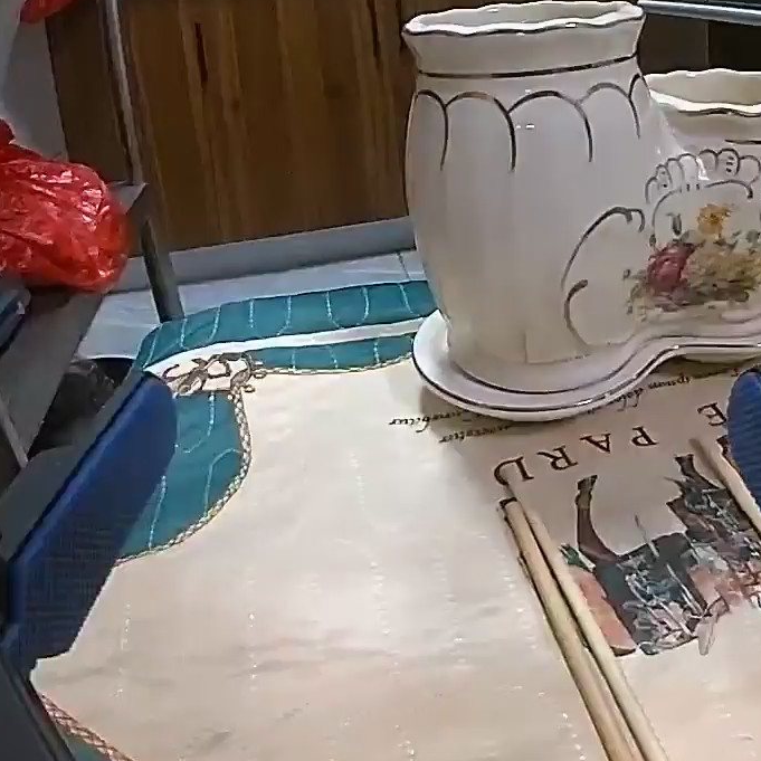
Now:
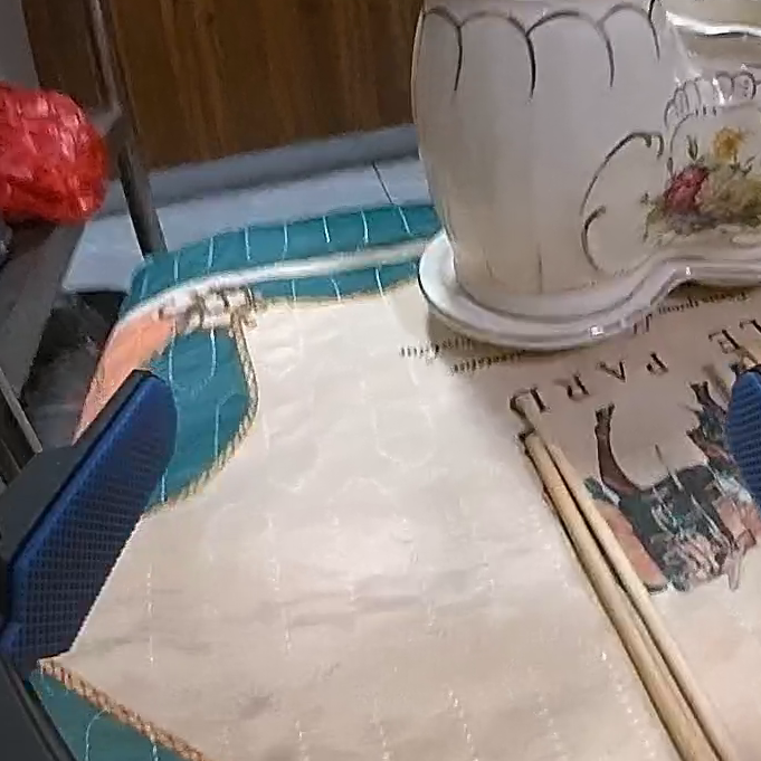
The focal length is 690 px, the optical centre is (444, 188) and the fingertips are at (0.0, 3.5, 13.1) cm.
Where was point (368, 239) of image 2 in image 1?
[369, 315]
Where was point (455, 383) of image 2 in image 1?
[442, 453]
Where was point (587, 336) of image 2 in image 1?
[573, 409]
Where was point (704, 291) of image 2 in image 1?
[695, 366]
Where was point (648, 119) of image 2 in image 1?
[629, 194]
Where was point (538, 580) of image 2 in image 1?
[506, 640]
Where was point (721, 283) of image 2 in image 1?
[711, 358]
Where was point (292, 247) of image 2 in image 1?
[294, 319]
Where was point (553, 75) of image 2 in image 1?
[533, 152]
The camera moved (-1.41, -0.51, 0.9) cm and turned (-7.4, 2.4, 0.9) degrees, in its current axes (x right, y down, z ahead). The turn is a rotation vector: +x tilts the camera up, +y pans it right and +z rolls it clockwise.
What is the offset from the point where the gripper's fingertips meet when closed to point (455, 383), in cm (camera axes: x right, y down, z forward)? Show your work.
In image 1: (442, 453)
Lens distortion: small
Corrected for the turn = (442, 453) rotated by (7.4, -2.4, -0.9) degrees = (417, 355)
Parallax in x = 417 - 455 = -38 px
Pixels from centre = 417 - 444 = -27 px
Depth = (focal length * move right - pixels from centre * move ahead) / parallax = (690 * (-1.41) - (-27) * 0.9) / (-38) = (-972.9 - (-24.3)) / (-38) = -948.6 / (-38) = 25.0 cm
Right of the camera ≈ 0.4 cm
Down from the camera ≈ 7.3 cm
From the fingertips = (right, down, depth) - fingertips = (0.4, 7.3, 25.0) - (0.0, 3.5, 13.1) = (0.4, 3.8, 11.9) cm
Between the fingers? no
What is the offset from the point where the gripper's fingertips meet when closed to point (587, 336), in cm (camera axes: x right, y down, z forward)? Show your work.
In image 1: (573, 409)
Lens distortion: small
Corrected for the turn = (573, 409) rotated by (7.4, -2.4, -0.9) degrees = (542, 311)
Parallax in x = 542 - 587 = -45 px
Pixels from centre = 542 - 444 = 98 px
Depth = (focal length * move right - pixels from centre * move ahead) / parallax = (690 * (-1.41) - 98 * 0.9) / (-45) = (-972.9 - 88.2) / (-45) = -1061.1 / (-45) = 23.6 cm
Right of the camera ≈ 5.0 cm
Down from the camera ≈ 5.2 cm
From the fingertips = (right, down, depth) - fingertips = (5.0, 5.2, 23.6) - (0.0, 3.5, 13.1) = (5.0, 1.7, 10.5) cm
Between the fingers? no
